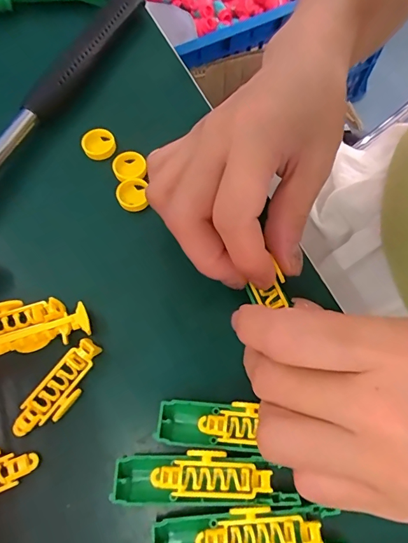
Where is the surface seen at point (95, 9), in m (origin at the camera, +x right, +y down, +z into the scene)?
(-0.081, -0.198, 0.297)

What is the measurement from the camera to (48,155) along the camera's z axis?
0.251 metres

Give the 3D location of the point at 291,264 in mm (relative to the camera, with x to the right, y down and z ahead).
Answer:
(44, -4, 197)

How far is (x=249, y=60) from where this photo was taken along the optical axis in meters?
0.755

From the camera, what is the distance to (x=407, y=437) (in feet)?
0.406

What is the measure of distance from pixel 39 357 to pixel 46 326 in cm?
1.9

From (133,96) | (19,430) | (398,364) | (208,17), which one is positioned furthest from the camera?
(208,17)

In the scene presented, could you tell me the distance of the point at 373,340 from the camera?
0.127m

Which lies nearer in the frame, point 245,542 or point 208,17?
point 245,542

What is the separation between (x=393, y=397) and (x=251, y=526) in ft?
0.291

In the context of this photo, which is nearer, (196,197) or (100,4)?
(196,197)

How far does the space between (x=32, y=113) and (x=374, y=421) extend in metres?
0.241

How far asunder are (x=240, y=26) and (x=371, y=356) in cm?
75.7

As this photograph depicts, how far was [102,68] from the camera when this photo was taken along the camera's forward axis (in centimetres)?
26.7

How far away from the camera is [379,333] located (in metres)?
0.127

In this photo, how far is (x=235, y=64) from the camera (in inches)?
29.78

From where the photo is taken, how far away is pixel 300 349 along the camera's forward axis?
13.2 cm

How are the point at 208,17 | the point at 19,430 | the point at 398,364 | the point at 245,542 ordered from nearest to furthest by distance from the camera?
the point at 398,364, the point at 245,542, the point at 19,430, the point at 208,17

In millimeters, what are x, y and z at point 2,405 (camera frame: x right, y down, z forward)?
(-92, 61, 197)

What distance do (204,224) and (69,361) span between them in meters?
0.090

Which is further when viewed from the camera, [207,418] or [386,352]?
[207,418]

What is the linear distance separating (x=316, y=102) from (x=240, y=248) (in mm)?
77

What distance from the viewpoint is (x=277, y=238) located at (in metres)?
0.195
